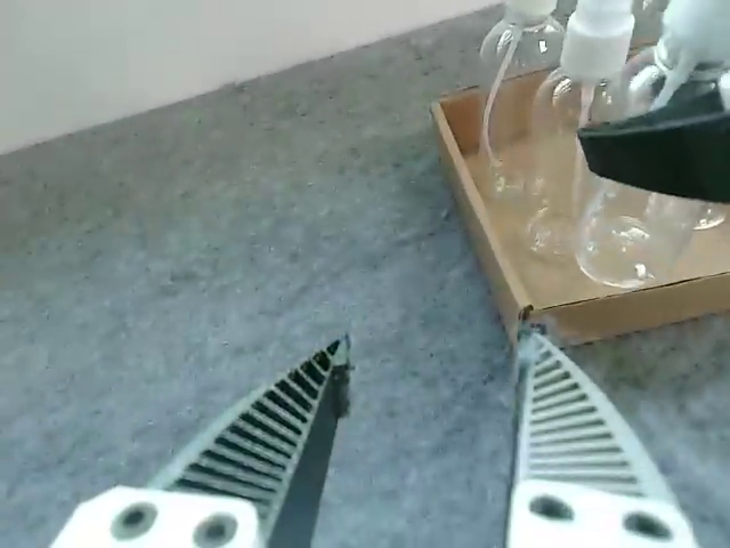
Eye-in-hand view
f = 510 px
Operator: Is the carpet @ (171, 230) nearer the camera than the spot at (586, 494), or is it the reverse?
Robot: spot at (586, 494)
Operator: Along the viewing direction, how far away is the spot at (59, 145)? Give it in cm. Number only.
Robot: 42.1
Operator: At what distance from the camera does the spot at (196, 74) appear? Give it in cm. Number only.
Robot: 41.9
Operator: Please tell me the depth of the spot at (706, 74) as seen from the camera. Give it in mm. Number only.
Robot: 158
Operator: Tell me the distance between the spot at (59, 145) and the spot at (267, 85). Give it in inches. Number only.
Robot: 6.9
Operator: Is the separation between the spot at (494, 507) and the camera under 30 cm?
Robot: Yes.
